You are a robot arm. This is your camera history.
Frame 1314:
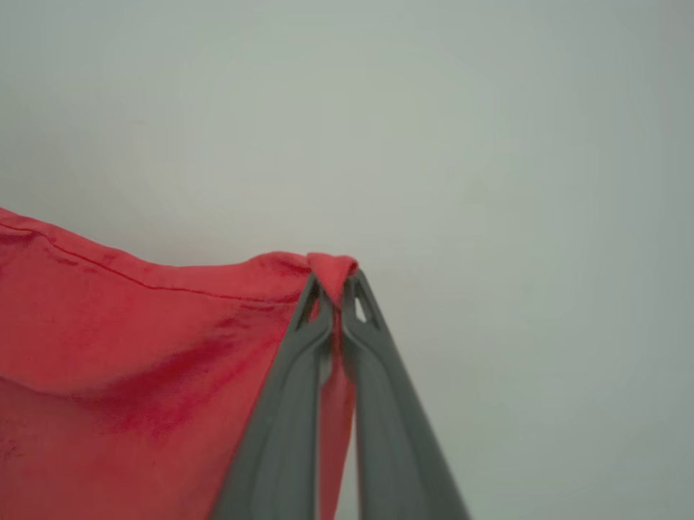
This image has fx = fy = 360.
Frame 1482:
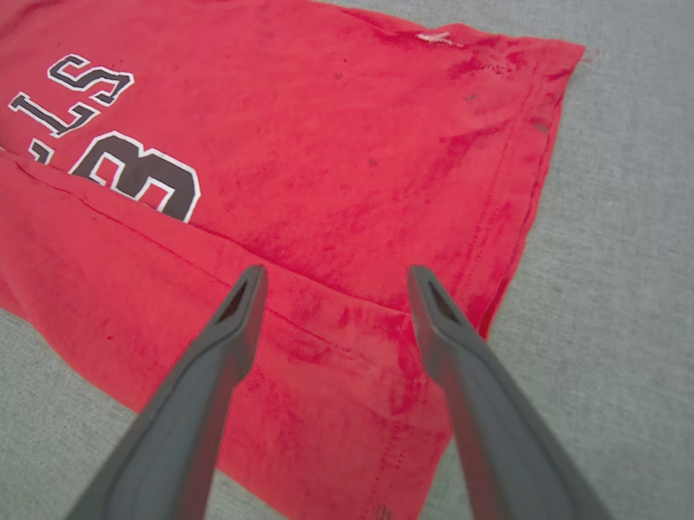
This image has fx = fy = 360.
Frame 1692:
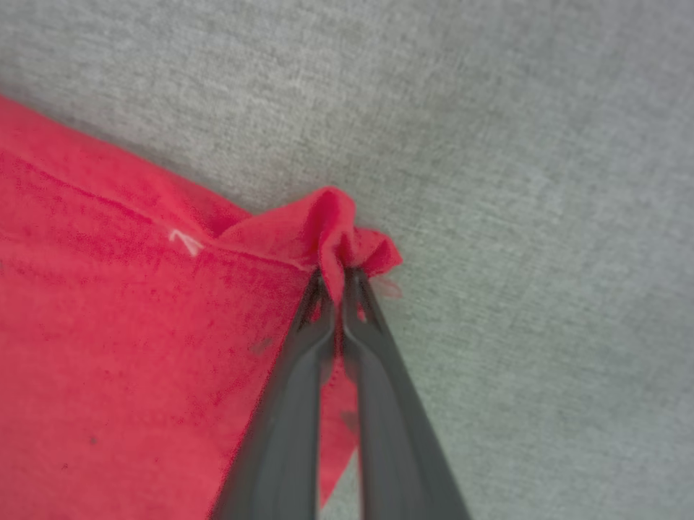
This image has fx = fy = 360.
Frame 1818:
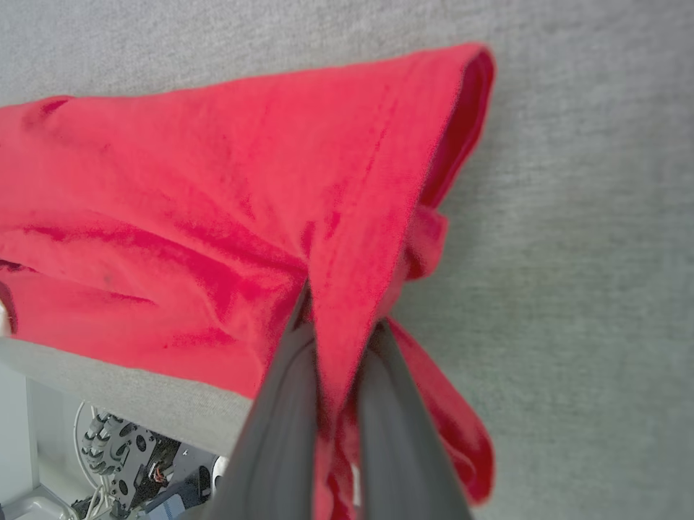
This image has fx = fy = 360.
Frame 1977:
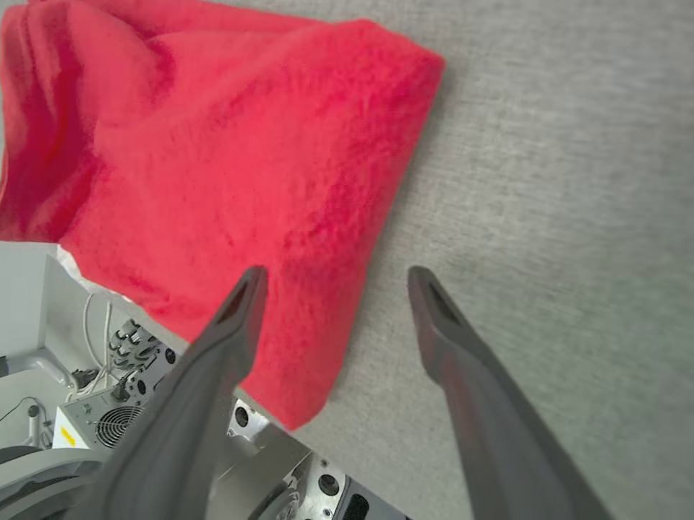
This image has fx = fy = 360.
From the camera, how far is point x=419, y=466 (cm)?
15.0 centimeters
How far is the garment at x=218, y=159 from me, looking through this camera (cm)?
14.8 centimeters
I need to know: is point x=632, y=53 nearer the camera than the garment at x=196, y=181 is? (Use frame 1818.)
yep
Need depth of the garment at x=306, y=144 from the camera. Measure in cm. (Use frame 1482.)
17.9 centimeters
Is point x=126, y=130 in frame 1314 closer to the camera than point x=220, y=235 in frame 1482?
nope
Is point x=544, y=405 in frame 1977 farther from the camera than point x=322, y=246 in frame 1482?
nope
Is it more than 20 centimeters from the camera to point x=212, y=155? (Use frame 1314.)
yep
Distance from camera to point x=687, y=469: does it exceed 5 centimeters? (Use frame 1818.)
yep
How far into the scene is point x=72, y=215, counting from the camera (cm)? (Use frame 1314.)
31.1 centimeters
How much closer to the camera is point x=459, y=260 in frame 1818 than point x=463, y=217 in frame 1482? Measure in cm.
5.8 centimeters
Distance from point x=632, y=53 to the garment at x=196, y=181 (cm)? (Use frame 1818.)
13.4 centimeters
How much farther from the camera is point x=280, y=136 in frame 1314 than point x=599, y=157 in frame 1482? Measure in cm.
17.1 centimeters
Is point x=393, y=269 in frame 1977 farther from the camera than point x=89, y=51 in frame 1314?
nope
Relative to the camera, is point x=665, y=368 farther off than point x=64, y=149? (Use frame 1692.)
yep
